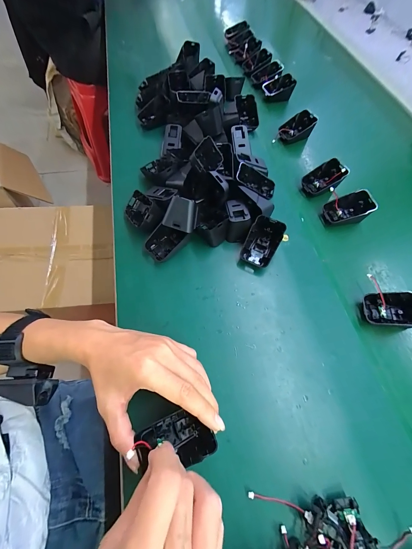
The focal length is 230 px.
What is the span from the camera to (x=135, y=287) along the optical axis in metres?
0.316

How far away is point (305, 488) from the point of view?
0.227m

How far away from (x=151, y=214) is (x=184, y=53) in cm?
52.1

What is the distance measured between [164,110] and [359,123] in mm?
662

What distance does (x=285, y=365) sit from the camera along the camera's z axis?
279 millimetres

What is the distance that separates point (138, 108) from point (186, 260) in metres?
0.385

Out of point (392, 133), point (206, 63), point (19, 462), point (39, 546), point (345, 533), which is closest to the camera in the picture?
point (345, 533)

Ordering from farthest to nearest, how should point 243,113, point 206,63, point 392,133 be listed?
1. point 392,133
2. point 206,63
3. point 243,113

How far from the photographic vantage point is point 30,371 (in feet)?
0.883

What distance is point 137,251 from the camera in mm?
335

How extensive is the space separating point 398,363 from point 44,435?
0.477m

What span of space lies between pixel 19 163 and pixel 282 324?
133.7 cm

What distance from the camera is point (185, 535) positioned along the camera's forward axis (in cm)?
14.1

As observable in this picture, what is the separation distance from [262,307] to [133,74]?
0.761 meters

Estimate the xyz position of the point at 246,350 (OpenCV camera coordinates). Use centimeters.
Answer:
(4.9, 9.3, 28.7)

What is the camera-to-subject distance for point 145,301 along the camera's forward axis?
0.311 m

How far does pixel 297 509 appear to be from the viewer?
21.7 cm

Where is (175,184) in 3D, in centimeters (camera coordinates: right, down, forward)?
(-4.7, -14.0, 36.3)

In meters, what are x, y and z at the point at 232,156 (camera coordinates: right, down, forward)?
(0.044, -0.199, 0.396)

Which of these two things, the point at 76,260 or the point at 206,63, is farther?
the point at 76,260

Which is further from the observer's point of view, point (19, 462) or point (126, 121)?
point (126, 121)

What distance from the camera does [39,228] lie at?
0.748m
